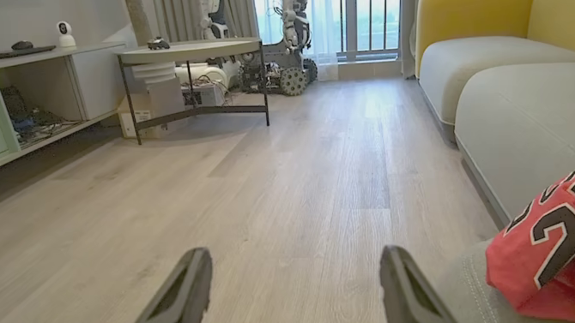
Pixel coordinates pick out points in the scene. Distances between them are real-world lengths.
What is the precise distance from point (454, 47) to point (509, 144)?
1291 millimetres

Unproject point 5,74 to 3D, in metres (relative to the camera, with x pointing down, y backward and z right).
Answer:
(-0.424, -2.118, -1.383)

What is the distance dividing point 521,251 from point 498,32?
2.661 metres

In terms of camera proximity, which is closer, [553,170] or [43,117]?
[553,170]

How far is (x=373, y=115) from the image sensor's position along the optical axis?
248.3 cm

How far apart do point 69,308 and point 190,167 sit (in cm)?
96.0

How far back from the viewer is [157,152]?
2.157m

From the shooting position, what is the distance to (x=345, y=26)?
3.844 metres

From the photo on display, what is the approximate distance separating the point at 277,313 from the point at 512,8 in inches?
96.64

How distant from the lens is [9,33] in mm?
2186

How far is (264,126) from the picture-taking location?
244.0 cm

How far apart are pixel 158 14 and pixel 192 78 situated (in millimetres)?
971

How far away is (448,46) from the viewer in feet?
7.512

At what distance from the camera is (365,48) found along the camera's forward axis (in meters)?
3.848

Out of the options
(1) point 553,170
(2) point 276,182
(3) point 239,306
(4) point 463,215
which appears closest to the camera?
(1) point 553,170

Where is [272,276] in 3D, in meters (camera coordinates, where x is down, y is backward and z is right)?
(0.291, -1.056, -0.037)

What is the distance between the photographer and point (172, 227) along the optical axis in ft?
4.486

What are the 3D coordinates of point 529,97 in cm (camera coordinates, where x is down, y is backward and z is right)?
(-16.2, -108.4, 61.5)

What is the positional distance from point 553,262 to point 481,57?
1.635 metres

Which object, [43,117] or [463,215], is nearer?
[463,215]

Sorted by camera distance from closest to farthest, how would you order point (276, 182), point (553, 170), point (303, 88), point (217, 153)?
1. point (553, 170)
2. point (276, 182)
3. point (217, 153)
4. point (303, 88)

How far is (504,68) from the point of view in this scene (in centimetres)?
149.8

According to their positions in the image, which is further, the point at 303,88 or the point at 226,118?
the point at 303,88
